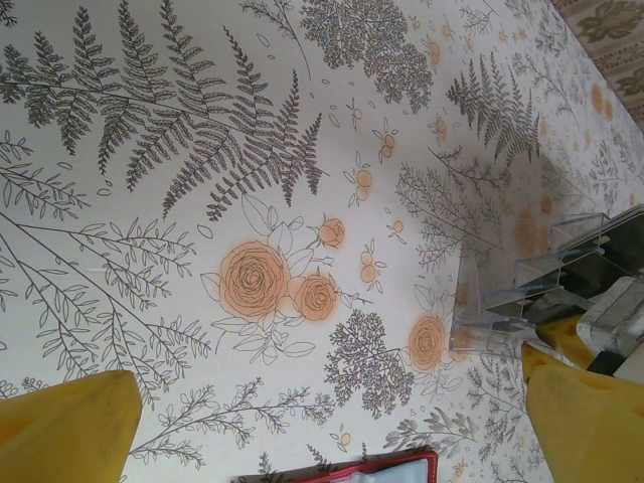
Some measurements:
For pixel [344, 128] and pixel [500, 194], which is farther from the camera?
Options: pixel [500, 194] | pixel [344, 128]
pixel [500, 194]
Tell me: pixel [107, 92] or pixel [594, 195], which is nearer the camera?
Options: pixel [594, 195] | pixel [107, 92]
pixel [107, 92]
Camera distance of pixel [145, 449]?
Options: 9.1 centimetres | 17.1 centimetres | 4.8 centimetres
17.1 centimetres
What is the depth value of pixel [451, 405]?
Options: 54.7 centimetres | 30.1 centimetres
30.1 centimetres
how far away is pixel [150, 457] from the camera in this shot
Options: 7.1 centimetres | 26.8 centimetres | 11.1 centimetres | 17.2 centimetres
17.2 centimetres
How far is pixel [107, 92] away from pixel [344, 128]?
Options: 13.2 centimetres | 24.6 centimetres
13.2 centimetres
What is the Euclidean distance between pixel [500, 194] and pixel [145, 449]?
Options: 17.0 centimetres | 32.8 centimetres
32.8 centimetres
